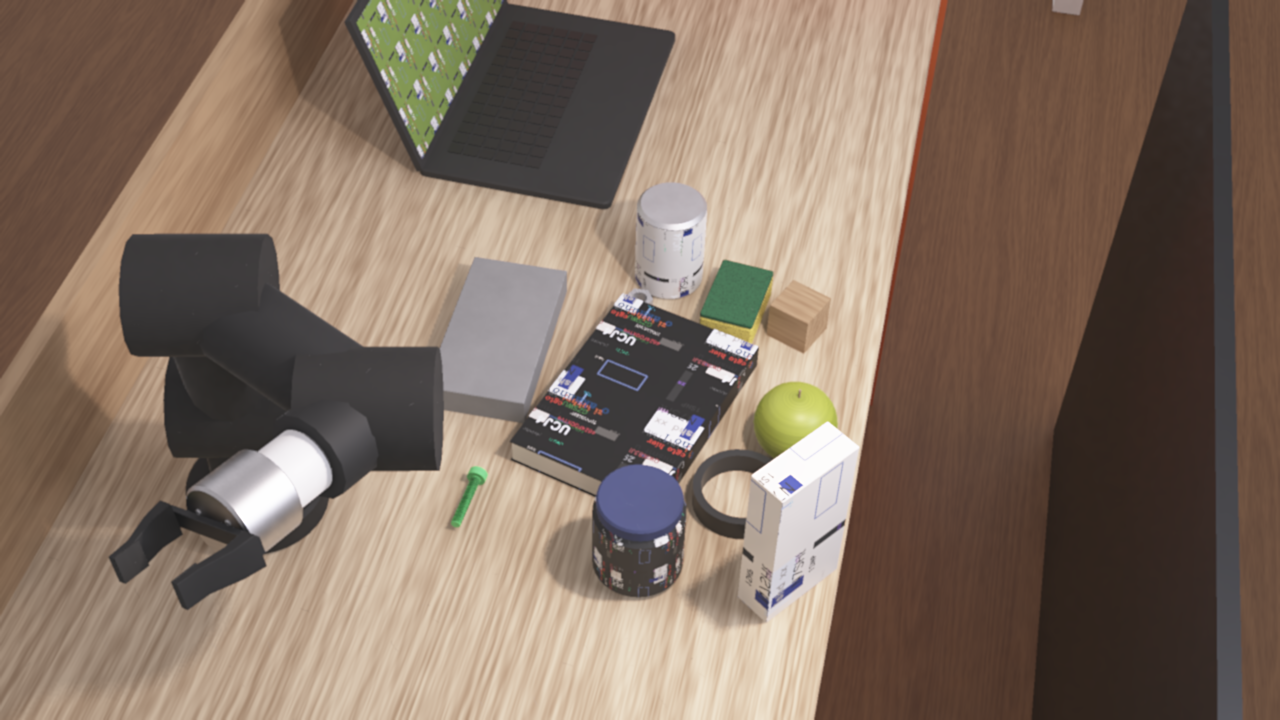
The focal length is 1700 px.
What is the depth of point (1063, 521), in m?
2.579
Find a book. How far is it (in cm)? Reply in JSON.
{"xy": [635, 397], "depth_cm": 171.3}
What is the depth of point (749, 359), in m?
1.752
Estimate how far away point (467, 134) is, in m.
2.009
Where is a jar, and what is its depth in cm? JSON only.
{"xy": [638, 531], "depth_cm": 151.1}
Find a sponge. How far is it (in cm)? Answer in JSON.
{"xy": [737, 300], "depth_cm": 179.9}
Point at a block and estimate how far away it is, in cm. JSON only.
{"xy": [798, 316], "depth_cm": 177.0}
